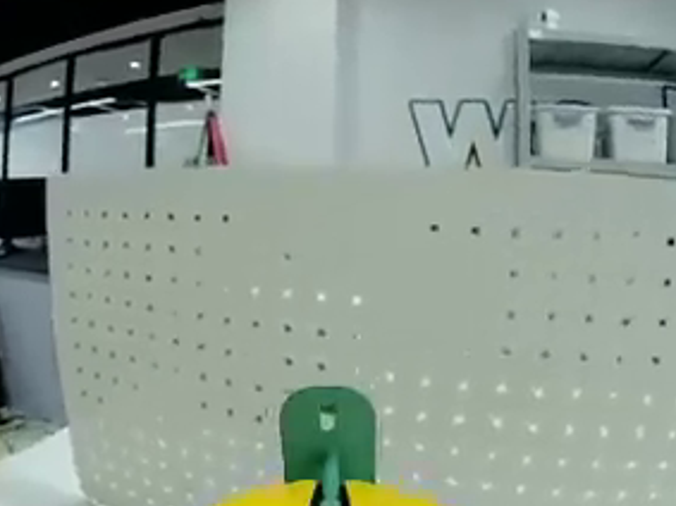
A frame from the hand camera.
Operator: Is the white plate located at [469, 375] farther from the camera than the green hook located at [328, 437], or is it the other way around?
Robot: the white plate
Operator: Guess how far pixel [402, 449] is from the lens.
Robot: approximately 34 centimetres
Operator: What's the camera's distance to pixel [287, 502]?
Robot: approximately 9 centimetres
